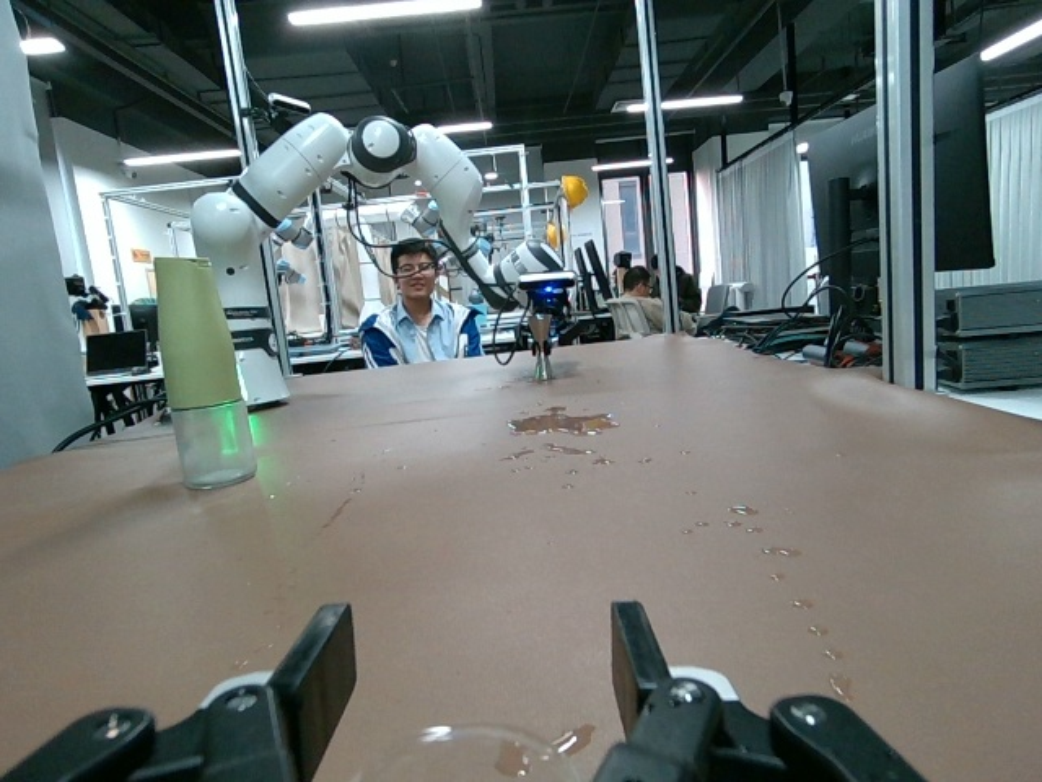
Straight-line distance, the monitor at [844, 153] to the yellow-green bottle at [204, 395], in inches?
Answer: 49.2 in or so.
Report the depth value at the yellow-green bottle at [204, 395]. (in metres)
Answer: 0.621 m, roughly.
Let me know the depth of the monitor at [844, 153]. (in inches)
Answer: It's 49.6 in away.
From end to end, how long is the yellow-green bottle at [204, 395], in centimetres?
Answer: 22.8 cm, roughly.
